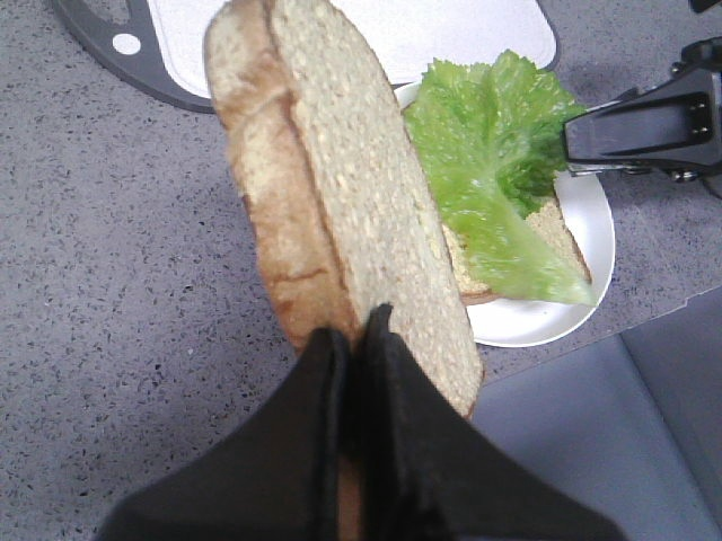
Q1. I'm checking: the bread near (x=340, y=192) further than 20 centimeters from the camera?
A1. no

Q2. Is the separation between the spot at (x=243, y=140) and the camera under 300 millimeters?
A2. yes

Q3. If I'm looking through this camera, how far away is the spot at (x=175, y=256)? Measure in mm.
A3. About 289 millimeters from the camera.

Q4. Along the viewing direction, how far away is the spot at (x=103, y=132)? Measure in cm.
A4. Looks like 30.4 centimeters.

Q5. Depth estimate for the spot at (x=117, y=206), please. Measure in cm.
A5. 29.0 centimeters from the camera.

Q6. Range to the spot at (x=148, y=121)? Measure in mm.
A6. I'd estimate 315 millimeters.

